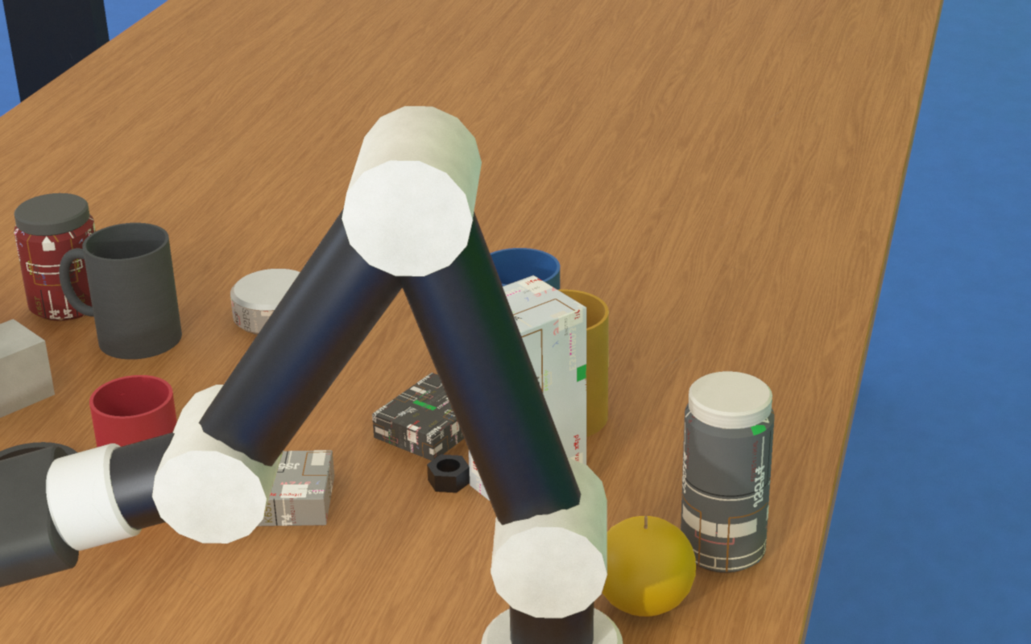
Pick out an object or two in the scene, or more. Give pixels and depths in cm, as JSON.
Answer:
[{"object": "mug", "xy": [128, 290], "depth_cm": 159.4}, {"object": "jar", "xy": [46, 249], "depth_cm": 165.6}]

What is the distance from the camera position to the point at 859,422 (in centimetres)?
304.9

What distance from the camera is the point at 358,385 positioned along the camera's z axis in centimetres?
158.1

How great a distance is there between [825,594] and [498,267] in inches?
48.63

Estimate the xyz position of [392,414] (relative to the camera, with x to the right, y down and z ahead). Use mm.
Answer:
(-109, 82, 1486)

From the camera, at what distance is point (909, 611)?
2.582m

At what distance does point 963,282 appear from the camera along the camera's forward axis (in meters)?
3.505

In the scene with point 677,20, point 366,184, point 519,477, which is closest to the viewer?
point 366,184

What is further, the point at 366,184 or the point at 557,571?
the point at 557,571

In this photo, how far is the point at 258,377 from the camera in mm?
1094

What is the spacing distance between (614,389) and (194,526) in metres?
0.528

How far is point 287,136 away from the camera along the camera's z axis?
6.912 feet

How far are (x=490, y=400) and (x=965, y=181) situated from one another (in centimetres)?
308.8

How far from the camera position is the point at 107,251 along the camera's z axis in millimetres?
1649

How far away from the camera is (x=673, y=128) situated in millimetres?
2104

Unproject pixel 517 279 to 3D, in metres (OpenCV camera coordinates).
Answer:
(0.002, -0.041, 1.612)

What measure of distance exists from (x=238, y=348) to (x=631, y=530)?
54.5 centimetres

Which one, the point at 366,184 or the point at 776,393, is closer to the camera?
the point at 366,184
